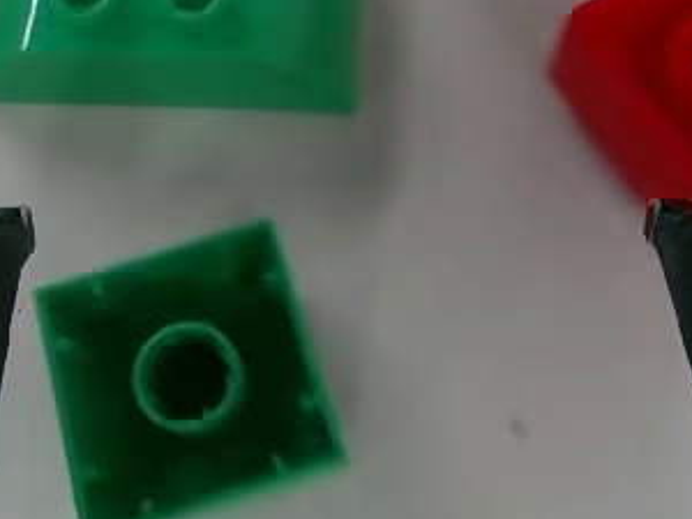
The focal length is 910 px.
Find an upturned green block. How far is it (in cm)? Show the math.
Pixel: (185, 381)
Opposite edges: (61, 419), (305, 344)
Apparent size = sqrt((305 - 61)^2 + (419 - 344)^2) = 255 px
Physical size: about 3.3 cm
Distance from the camera = focal length * physical size / apparent size = 910 * 3.3 / 255 = 11.8 cm
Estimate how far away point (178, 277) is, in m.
0.12
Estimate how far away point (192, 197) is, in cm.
15.4
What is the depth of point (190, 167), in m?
0.16
